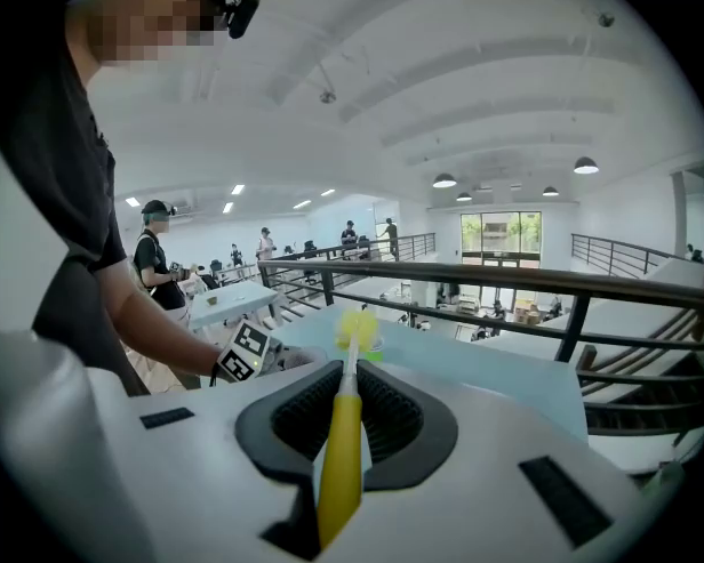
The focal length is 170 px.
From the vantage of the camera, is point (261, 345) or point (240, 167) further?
point (240, 167)

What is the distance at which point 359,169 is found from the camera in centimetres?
342.7

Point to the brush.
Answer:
[342,433]

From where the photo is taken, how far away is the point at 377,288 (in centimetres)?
401.9

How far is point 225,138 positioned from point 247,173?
0.59 meters

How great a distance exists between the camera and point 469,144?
319.0 cm

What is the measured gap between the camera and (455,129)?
273.9 centimetres

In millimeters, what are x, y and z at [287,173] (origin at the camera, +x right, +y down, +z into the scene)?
(-1036, -1743, 2380)

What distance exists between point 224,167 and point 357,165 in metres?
2.67

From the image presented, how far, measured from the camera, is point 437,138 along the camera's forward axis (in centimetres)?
319.9

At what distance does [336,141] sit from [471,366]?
4.00m

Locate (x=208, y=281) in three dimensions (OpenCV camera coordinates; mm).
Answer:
(-2154, 14, 2139)

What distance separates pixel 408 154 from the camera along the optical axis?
4108 mm

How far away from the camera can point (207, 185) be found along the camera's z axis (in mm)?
1661

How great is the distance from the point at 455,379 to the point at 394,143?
489.5 cm

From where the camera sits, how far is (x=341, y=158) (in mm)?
3041

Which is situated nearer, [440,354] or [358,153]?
[440,354]

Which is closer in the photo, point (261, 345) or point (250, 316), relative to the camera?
point (261, 345)
